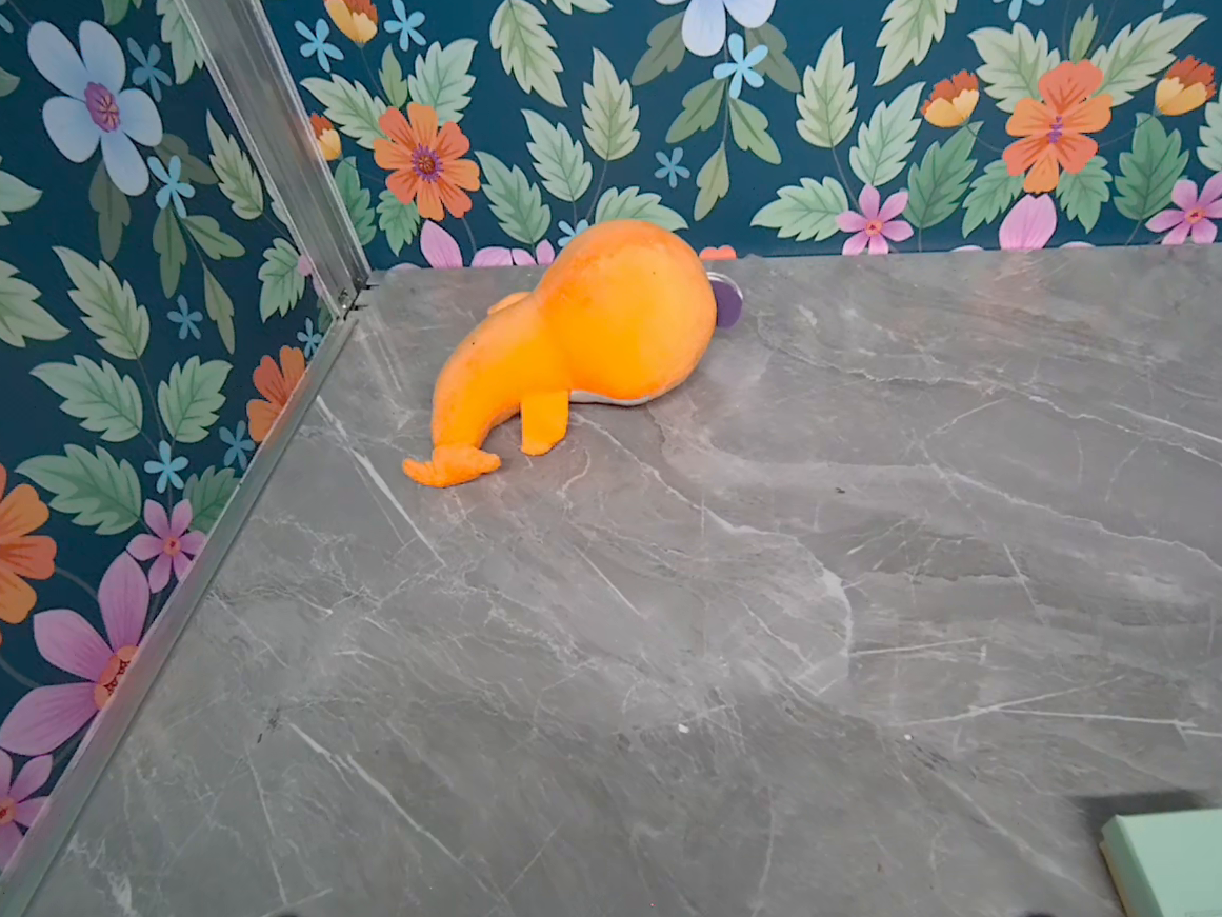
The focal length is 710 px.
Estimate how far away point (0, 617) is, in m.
0.387
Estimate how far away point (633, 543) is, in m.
0.420
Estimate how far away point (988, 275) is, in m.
0.539
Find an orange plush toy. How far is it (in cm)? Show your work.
Position in the image: (606, 333)
Edges: (420, 482), (694, 254)
Size in pixels = √((694 - 420)² + (482 - 254)²) = 356 px
True size ≈ 21.8 cm
Distance = focal length · true size / size in pixels = 710 · 21.8 / 356 = 43.5 cm
